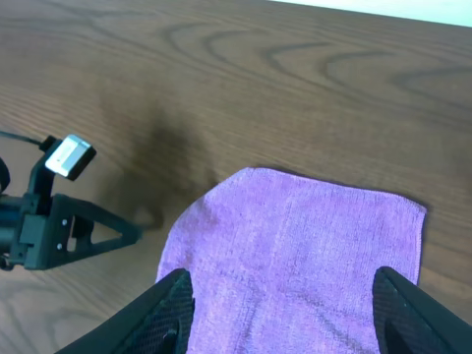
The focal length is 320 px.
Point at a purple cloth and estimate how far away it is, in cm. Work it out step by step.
Pixel: (284, 240)
Edge pixels: (160, 261), (419, 261)
Size in pixels = 419 - 160 = 259 px
Actual size ≈ 31.3 cm
Depth = focal length · actual size / size in pixels = 320 · 31.3 / 259 = 38.7 cm
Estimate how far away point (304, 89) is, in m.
0.455
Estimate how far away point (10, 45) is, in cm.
63.4
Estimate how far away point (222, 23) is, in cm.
53.1
